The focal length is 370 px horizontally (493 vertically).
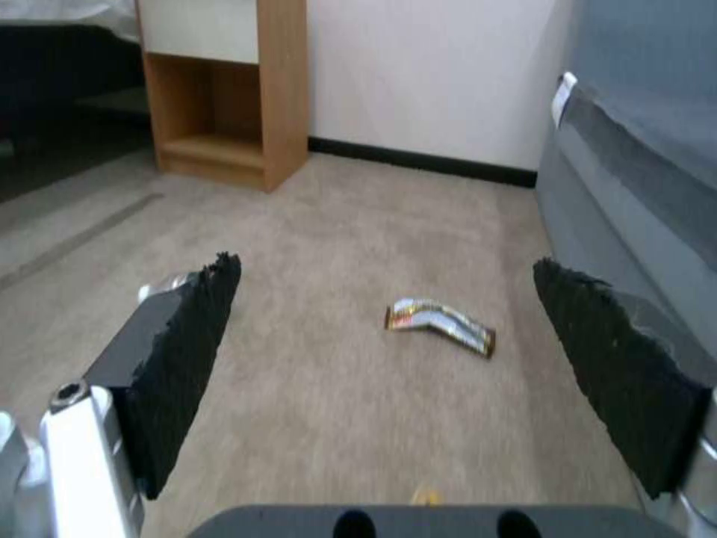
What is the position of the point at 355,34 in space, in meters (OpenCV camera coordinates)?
(-0.016, -0.626, 1.286)

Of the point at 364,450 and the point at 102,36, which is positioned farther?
the point at 102,36

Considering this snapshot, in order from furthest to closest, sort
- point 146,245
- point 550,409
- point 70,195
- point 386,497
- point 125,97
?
point 125,97, point 70,195, point 146,245, point 550,409, point 386,497

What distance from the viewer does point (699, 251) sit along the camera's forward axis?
14.94 inches

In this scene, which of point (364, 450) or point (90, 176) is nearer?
point (364, 450)

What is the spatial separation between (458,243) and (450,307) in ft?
0.828

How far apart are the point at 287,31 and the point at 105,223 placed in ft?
2.159

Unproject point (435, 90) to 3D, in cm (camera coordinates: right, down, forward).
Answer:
(26.5, -47.4, 127.5)

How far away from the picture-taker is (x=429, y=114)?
130.7 cm

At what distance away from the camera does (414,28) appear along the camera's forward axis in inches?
48.33

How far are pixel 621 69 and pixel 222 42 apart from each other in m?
1.061

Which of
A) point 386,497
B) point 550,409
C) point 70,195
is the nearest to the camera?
point 386,497

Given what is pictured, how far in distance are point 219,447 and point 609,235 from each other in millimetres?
654

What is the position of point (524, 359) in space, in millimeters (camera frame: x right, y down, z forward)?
(288, 118, 633)

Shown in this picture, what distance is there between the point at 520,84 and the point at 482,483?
3.487 feet

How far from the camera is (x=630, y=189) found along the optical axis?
21.21 inches

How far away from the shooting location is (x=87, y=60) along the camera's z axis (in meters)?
1.017

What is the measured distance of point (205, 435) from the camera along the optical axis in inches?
19.08

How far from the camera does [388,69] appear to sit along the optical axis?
129.3cm

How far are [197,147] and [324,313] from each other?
0.753m

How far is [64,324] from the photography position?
62.9 centimetres

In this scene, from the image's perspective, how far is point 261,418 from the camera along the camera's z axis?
509 millimetres

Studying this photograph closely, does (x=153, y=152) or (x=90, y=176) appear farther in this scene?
(x=153, y=152)
